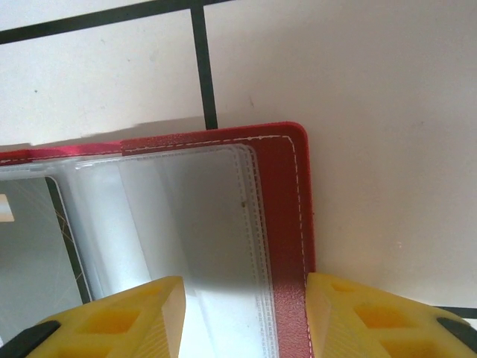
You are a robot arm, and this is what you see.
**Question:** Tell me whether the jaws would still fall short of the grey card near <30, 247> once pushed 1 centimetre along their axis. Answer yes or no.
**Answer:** yes

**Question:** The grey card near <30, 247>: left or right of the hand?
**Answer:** left

